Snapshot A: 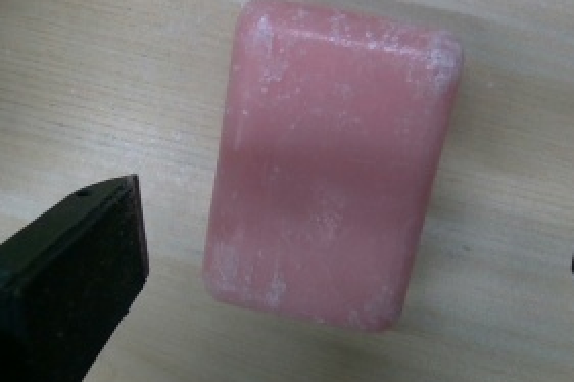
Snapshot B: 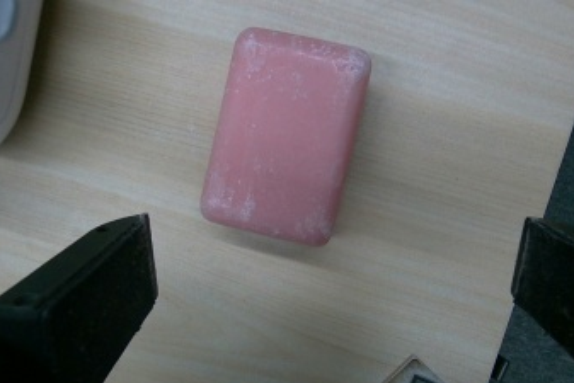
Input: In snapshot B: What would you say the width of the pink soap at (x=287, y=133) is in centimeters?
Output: My estimate is 5.0 cm.
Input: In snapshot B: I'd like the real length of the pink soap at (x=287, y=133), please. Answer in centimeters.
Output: Probably 7.4 cm.
